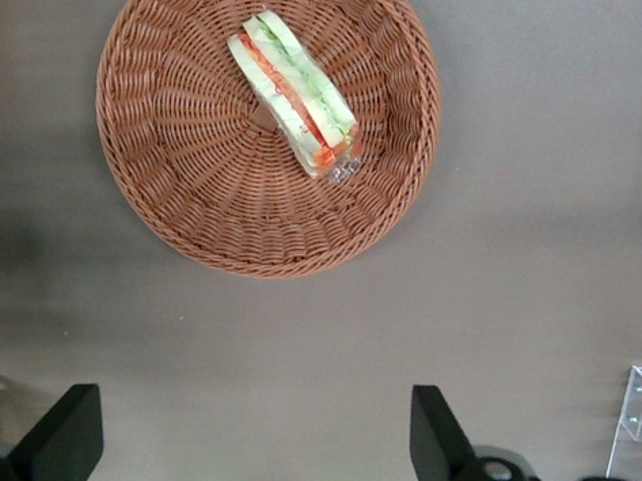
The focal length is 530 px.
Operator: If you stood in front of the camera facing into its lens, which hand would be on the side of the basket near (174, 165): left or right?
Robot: right
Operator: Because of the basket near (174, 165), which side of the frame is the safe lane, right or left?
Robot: right
